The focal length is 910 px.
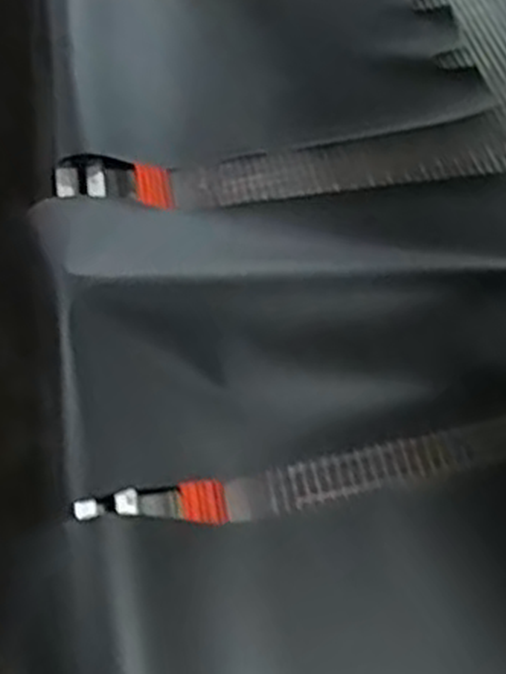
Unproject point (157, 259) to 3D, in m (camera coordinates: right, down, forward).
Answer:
(-0.093, -0.076, 0.891)

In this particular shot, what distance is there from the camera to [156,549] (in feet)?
2.444

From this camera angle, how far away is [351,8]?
1183mm

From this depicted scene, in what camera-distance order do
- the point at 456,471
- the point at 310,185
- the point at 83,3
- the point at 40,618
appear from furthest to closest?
the point at 83,3, the point at 310,185, the point at 456,471, the point at 40,618

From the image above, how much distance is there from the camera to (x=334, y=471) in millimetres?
795

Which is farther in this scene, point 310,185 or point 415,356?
point 310,185

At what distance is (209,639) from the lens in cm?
76.4

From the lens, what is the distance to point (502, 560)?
2.553 feet

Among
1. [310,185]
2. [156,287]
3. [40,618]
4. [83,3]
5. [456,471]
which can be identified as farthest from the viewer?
[83,3]

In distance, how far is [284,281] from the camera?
2.841 ft

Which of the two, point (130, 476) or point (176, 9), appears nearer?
point (130, 476)

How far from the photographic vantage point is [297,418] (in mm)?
814

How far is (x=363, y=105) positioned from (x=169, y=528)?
0.582 m

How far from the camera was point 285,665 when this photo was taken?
2.530 ft

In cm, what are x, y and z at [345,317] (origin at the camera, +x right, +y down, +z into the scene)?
(8.5, -1.8, 83.6)

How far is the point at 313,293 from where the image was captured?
85.4cm

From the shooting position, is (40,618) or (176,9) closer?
(40,618)

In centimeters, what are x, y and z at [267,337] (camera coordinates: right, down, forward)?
(1.4, 0.0, 84.4)

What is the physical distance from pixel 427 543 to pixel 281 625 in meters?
0.141

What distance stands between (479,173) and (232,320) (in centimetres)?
35.2

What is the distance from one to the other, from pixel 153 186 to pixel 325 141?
8.26 inches

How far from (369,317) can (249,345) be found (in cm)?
11.4

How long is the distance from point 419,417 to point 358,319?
104 millimetres
